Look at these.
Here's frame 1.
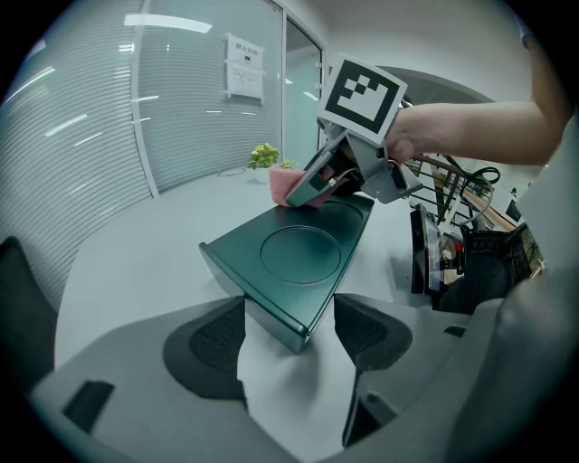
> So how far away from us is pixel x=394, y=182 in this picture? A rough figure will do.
14cm
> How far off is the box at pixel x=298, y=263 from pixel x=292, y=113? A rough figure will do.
163cm
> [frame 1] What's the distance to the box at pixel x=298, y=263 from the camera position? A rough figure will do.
11cm
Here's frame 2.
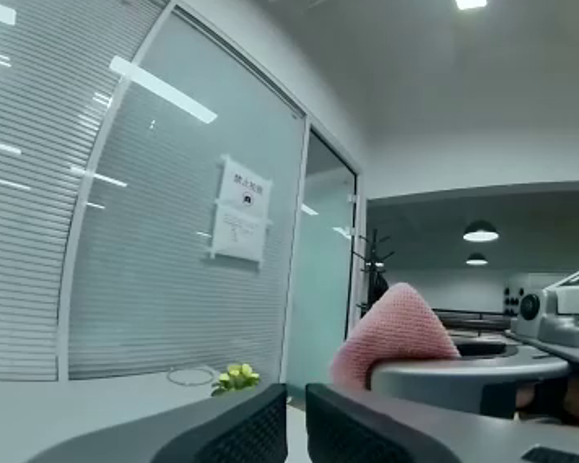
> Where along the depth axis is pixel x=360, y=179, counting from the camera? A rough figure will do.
230cm
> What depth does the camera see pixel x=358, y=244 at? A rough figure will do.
215cm
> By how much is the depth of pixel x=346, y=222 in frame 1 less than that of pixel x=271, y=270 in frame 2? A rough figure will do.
114cm
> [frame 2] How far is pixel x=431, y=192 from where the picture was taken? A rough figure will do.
202cm
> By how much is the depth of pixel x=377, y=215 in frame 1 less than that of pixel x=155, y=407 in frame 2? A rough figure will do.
18cm
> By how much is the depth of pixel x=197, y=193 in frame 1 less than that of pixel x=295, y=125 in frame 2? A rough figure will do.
105cm
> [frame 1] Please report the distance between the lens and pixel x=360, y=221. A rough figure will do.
14cm
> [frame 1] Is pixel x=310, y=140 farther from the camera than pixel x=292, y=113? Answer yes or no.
yes
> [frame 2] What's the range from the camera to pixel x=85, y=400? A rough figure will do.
44cm
